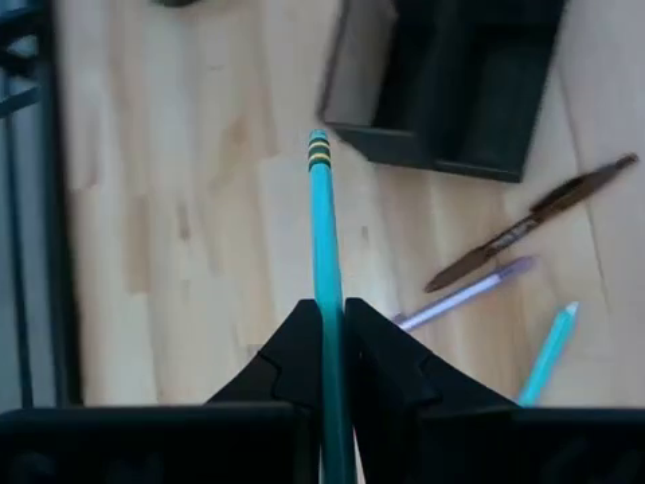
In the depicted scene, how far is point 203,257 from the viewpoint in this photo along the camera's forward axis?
0.368 metres

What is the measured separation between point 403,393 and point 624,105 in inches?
10.80

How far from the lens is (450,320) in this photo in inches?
11.41

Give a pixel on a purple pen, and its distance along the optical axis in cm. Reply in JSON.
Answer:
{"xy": [464, 295], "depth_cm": 28.8}

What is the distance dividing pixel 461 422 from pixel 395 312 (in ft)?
0.865

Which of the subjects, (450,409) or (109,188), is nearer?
(450,409)

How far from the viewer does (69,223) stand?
43.4 cm

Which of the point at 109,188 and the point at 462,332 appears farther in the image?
the point at 109,188

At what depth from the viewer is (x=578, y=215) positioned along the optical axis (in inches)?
10.47

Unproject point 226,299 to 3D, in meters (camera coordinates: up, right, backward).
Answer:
(-0.047, -0.080, -0.357)

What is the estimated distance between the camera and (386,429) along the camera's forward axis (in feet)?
0.220

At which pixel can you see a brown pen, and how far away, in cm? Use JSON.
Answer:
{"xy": [535, 221], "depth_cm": 27.4}

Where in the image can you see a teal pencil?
[321, 242]

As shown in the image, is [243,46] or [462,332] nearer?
[462,332]

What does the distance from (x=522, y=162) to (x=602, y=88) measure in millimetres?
61

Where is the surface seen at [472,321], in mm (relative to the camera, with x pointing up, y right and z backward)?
(-52, 96, -285)

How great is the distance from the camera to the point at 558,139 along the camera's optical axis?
0.892 ft

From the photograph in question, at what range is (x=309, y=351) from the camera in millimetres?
76

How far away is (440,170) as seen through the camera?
292 mm

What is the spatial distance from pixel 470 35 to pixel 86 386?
0.449 m

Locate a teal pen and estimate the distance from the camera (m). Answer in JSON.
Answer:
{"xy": [548, 352], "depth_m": 0.266}
